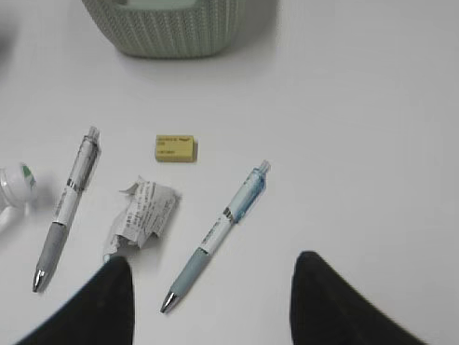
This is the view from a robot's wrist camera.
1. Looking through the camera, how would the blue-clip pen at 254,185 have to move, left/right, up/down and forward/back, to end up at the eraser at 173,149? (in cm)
left by 6.6 / up by 3.0 / forward by 1.6
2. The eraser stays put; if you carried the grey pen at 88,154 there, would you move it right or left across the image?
right
